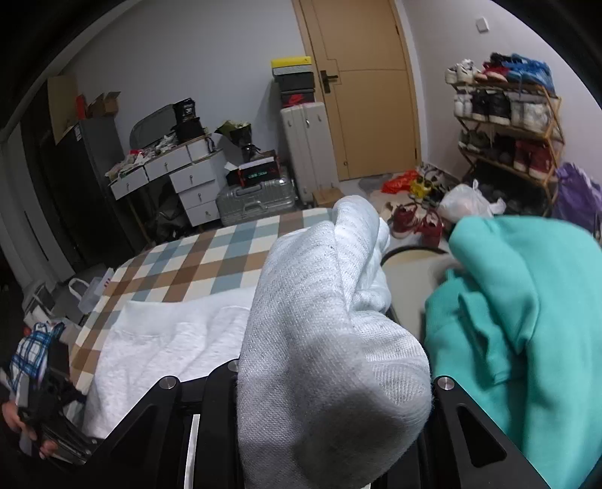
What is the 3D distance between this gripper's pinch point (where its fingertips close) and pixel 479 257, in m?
0.156

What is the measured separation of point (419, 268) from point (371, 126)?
1.853 m

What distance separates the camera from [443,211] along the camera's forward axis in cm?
97.1

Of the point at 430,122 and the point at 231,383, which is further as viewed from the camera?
the point at 430,122

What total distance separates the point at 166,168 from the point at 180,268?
1.177m

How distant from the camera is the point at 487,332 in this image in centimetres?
11.5

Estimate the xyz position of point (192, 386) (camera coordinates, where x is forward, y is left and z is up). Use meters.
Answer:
(0.070, 0.043, -0.047)

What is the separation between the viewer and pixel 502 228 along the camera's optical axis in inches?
7.07

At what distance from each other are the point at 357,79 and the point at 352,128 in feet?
1.471

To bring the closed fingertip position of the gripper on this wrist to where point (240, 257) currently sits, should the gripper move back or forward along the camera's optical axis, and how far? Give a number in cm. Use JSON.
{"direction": "forward", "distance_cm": 37.6}

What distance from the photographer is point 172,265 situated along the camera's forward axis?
53.5cm

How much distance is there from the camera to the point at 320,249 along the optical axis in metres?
0.097

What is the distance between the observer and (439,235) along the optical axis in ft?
3.100

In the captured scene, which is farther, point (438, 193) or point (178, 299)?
point (438, 193)

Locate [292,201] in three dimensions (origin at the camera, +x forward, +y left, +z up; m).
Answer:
(1.334, 0.082, 0.346)

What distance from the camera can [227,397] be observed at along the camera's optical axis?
63mm

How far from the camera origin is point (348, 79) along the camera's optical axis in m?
1.416

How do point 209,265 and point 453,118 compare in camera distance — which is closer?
point 209,265

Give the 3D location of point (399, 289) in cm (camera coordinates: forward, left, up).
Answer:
(24.9, -10.5, -3.2)

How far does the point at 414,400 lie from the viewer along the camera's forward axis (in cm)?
5.1

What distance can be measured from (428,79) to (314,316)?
218.7 centimetres

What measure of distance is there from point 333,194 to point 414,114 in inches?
48.04

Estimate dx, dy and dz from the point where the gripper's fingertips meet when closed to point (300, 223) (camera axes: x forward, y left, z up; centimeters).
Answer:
(44.1, 1.6, 12.8)

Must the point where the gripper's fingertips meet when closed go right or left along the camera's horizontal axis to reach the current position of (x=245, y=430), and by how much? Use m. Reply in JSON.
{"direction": "left", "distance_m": 0.020}

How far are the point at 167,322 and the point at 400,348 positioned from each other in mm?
326

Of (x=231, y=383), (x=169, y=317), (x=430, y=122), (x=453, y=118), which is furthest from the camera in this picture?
(x=430, y=122)

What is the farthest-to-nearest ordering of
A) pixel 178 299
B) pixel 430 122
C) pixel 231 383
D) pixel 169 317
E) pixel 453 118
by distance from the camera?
pixel 430 122, pixel 453 118, pixel 178 299, pixel 169 317, pixel 231 383
